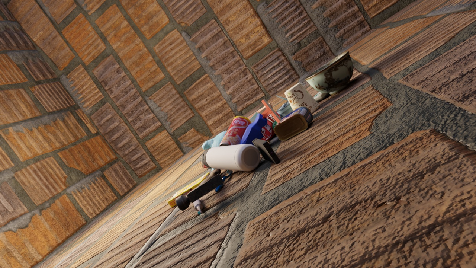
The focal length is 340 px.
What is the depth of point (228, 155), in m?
0.91
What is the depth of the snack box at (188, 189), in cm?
110.1
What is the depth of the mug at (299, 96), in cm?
110.3
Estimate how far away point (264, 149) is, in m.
0.82
